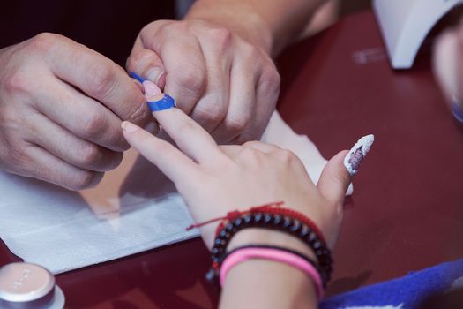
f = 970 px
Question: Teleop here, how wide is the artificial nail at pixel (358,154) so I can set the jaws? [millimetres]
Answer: 10 millimetres

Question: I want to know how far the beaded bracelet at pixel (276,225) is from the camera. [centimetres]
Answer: 56.3 centimetres

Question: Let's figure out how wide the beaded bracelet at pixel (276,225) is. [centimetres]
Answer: 6.3 centimetres

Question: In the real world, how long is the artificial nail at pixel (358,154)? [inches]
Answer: 1.1 inches

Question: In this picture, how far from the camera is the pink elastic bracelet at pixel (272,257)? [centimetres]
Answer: 55.4 centimetres

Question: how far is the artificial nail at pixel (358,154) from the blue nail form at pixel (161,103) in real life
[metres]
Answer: 0.132 metres

